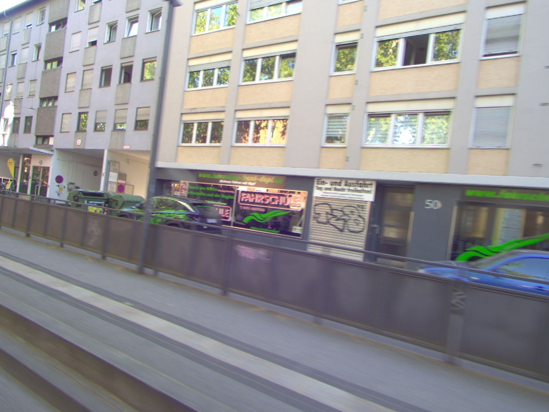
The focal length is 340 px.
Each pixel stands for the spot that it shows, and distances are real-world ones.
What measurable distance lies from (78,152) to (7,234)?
1927cm

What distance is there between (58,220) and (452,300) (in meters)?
7.30

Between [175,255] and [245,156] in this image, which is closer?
[175,255]

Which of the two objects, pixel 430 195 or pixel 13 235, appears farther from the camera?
pixel 430 195

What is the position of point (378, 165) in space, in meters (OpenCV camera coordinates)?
(3.83, -1.42, 12.81)

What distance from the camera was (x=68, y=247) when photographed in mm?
7146

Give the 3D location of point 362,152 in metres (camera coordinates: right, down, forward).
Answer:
(3.30, -1.92, 13.11)

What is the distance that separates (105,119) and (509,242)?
2163 cm

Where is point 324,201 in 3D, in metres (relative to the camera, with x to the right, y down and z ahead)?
(2.01, -0.18, 13.79)

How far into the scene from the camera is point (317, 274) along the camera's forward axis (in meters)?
4.18

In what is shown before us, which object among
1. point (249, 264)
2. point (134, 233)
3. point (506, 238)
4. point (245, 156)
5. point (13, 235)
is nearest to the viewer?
point (249, 264)

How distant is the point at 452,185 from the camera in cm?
1174

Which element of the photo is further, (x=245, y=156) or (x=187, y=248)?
(x=245, y=156)

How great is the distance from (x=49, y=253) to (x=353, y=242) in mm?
10092

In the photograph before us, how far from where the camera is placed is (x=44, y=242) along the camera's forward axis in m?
7.26

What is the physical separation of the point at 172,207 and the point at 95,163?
18797 millimetres

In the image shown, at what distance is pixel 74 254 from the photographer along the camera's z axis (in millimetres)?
6359

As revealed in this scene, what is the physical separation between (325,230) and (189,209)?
5.57 m

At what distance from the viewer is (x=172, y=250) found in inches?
211

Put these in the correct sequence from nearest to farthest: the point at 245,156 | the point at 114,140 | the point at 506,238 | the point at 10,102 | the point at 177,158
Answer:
the point at 506,238
the point at 245,156
the point at 177,158
the point at 114,140
the point at 10,102

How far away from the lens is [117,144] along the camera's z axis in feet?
65.8

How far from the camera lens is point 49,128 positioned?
23.8m

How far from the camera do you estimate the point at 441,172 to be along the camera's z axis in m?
11.8
